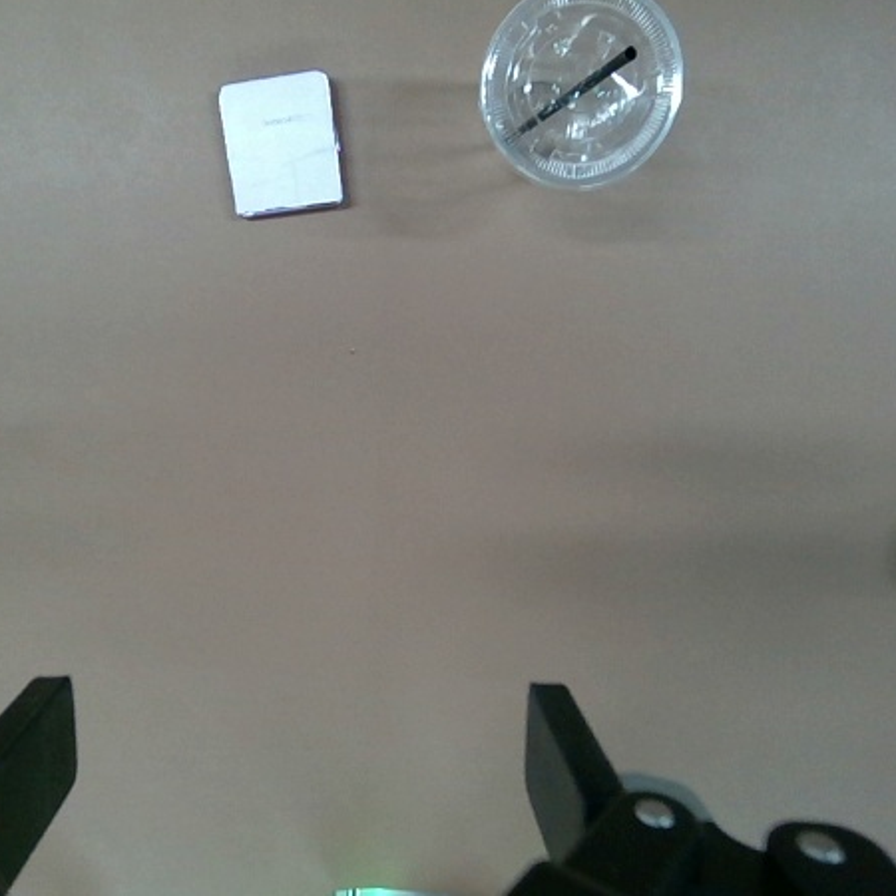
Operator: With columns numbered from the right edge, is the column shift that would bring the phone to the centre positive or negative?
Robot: negative
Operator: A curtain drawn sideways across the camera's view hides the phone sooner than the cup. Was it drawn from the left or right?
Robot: left
